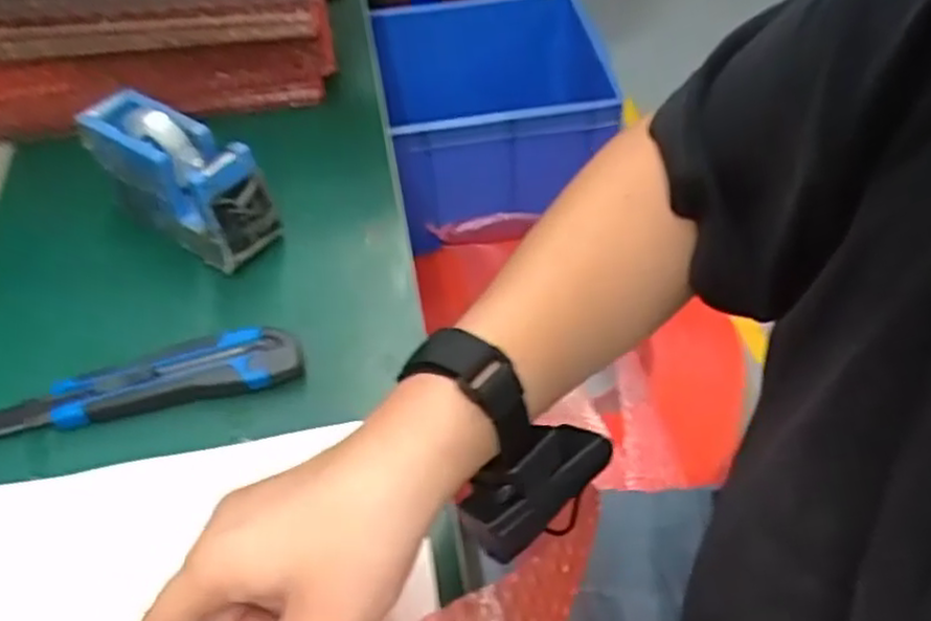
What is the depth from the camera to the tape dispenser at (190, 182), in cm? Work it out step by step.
Edge pixels: (87, 109), (278, 239)
Actual size parallel to the image plane ≈ 15.7 cm
Size in pixels = √((278 - 87)² + (239 - 109)²) = 231 px
Focal length ≈ 770 px
Distance = focal length × actual size / size in pixels = 770 × 15.7 / 231 = 52.3 cm
